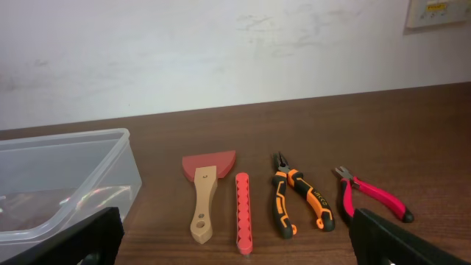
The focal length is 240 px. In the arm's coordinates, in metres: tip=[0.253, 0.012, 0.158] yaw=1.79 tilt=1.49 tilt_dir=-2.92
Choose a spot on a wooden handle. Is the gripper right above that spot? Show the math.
Wooden handle: at (204, 173)
Going straight down, the gripper lands: below the image
Offset right in the image ≈ -0.066 m
Offset up in the image ≈ 0.229 m
Image right, in the arm's axes = (cos(yaw), sin(yaw)) = (cos(1.79), sin(1.79)) = (-0.217, 0.976)
Image up, in the arm's axes = (-sin(yaw), cos(yaw)) = (-0.976, -0.217)
Move = offset right × image right + offset up × image up = -0.066 × (-0.217, 0.976) + 0.229 × (-0.976, -0.217) = (-0.209, -0.114) m
New position = tip + move = (0.253, 0.012) + (-0.209, -0.114) = (0.044, -0.102) m
Length of the move = √((-0.209)² + (-0.114)²) = 0.238 m
Lined up (within 0.02 m)? 0.238 ≥ 0.02, so no
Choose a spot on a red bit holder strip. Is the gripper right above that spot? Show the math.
Red bit holder strip: at (244, 219)
Going straight down, the gripper lands: below the image
Offset right in the image ≈ -0.007 m
Offset up in the image ≈ 0.130 m
Image right, in the arm's axes = (cos(yaw), sin(yaw)) = (cos(1.79), sin(1.79)) = (-0.217, 0.976)
Image up, in the arm's axes = (-sin(yaw), cos(yaw)) = (-0.976, -0.217)
Move = offset right × image right + offset up × image up = -0.007 × (-0.217, 0.976) + 0.130 × (-0.976, -0.217) = (-0.125, -0.035) m
New position = tip + move = (0.253, 0.012) + (-0.125, -0.035) = (0.128, -0.023) m
Length of the move = √((-0.125)² + (-0.035)²) = 0.130 m
Lined up (within 0.02 m)? 0.130 ≥ 0.02, so no
